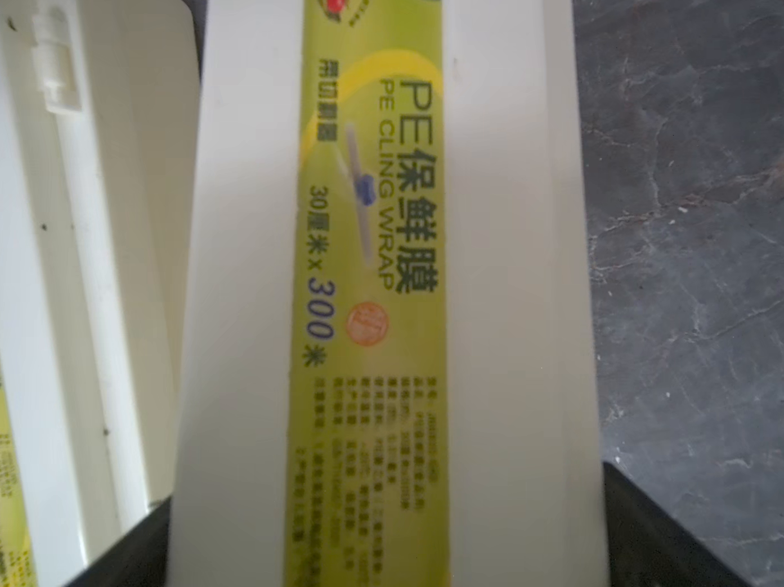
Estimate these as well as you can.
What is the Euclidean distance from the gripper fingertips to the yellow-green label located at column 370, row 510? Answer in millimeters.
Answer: About 31mm from the yellow-green label located at column 370, row 510.
